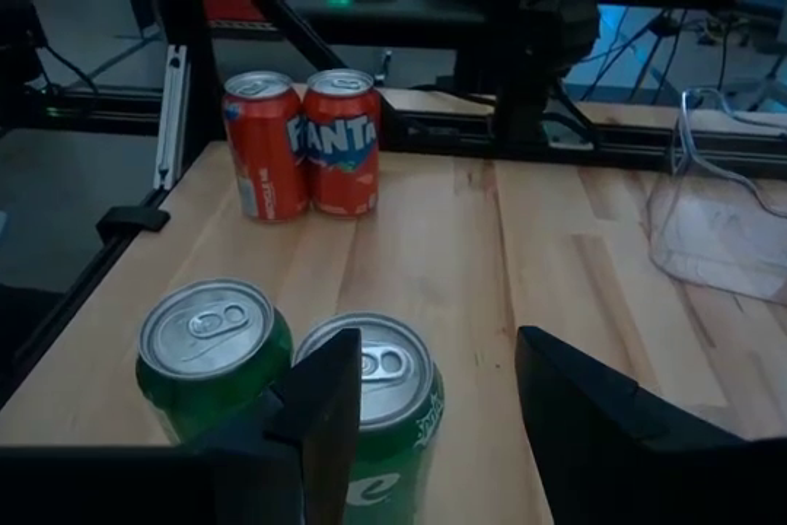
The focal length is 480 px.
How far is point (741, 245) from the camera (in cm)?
44.0
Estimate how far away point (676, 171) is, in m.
0.53
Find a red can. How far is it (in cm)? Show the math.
Position in the image: (264, 117)
Opposite edges: (256, 71), (281, 221)
Span in pixels = sqrt((281 - 256)**2 + (221 - 71)**2) = 152 px
Real span ~ 13.0 cm
Distance = focal length * real span / span in pixels = 480 * 13.0 / 152 = 41.1 cm
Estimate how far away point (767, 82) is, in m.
2.76
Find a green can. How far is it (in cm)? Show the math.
Position in the image: (214, 336)
Opposite edges: (142, 389), (276, 309)
Span in pixels = sqrt((276 - 142)**2 + (389 - 309)**2) = 156 px
Real span ~ 6.0 cm
Distance = focal length * real span / span in pixels = 480 * 6.0 / 156 = 18.5 cm
